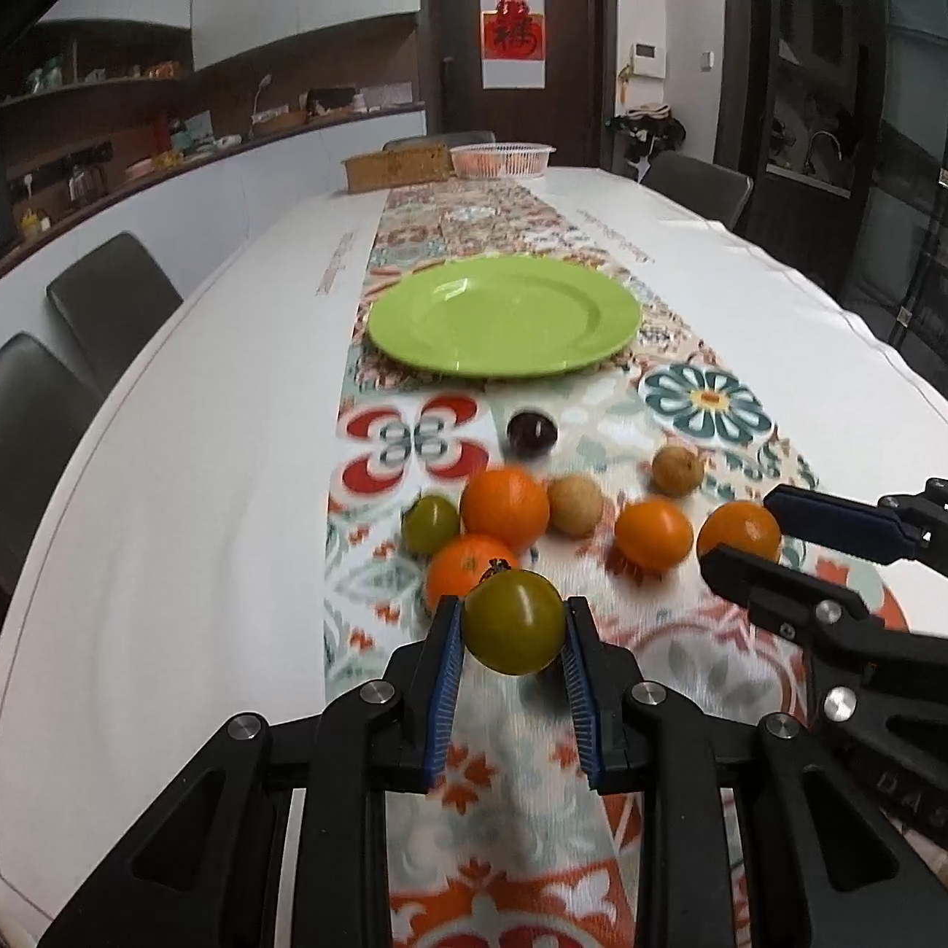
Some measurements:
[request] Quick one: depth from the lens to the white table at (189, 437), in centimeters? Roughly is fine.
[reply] 27 cm.
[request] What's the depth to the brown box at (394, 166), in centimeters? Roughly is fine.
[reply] 84 cm.
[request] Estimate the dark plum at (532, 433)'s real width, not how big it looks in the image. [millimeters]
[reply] 27 mm.
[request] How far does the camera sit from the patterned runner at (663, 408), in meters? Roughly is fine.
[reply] 0.28 m.
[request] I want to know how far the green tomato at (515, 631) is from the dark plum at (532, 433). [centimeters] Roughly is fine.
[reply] 14 cm.
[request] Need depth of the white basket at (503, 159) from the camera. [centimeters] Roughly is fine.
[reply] 84 cm.
